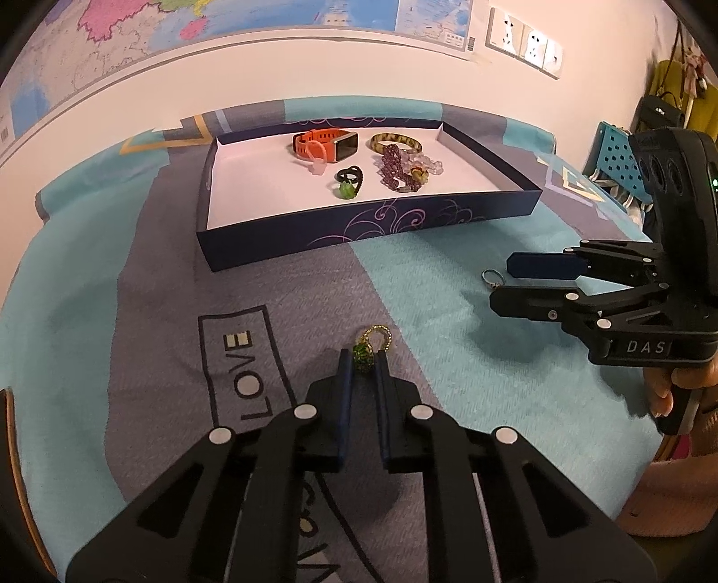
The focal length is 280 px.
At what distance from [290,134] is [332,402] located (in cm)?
28.9

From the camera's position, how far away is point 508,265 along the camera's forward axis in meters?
0.177

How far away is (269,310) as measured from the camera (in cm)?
14.3

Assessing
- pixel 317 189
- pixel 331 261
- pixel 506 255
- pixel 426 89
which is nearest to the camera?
pixel 331 261

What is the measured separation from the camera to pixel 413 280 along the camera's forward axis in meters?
0.167

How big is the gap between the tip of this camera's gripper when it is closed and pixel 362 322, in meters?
0.023

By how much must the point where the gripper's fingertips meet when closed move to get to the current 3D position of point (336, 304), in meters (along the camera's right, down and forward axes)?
(-0.013, -0.027, 0.020)

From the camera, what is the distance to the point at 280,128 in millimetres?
260

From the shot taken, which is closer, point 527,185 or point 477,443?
point 477,443

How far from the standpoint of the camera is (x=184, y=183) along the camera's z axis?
220mm

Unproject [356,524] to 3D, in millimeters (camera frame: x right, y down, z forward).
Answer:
(-2, 93, 80)

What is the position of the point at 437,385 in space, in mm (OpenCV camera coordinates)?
(38, 47, 125)

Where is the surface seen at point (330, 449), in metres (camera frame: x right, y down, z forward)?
(-0.008, 0.044, 0.067)

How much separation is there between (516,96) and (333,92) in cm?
38.4

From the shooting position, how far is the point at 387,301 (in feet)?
0.510

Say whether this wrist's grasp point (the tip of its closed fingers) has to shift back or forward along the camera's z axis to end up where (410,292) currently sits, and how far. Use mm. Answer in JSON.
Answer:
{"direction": "forward", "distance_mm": 30}

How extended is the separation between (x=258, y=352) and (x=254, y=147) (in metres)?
0.240

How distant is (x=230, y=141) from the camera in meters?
0.246

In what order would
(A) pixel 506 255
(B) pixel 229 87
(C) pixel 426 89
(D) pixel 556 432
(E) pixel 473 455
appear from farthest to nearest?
(C) pixel 426 89 > (B) pixel 229 87 > (A) pixel 506 255 > (D) pixel 556 432 > (E) pixel 473 455

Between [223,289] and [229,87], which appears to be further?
[229,87]

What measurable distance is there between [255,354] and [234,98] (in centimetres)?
34.3

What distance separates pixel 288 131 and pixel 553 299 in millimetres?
298

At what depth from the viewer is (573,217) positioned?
260 mm

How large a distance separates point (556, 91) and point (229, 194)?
71.5cm

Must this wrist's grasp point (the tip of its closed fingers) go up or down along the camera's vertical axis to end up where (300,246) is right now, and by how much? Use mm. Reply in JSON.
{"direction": "up", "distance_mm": 62}

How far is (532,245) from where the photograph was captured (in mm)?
207

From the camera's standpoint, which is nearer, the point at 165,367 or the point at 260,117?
the point at 165,367
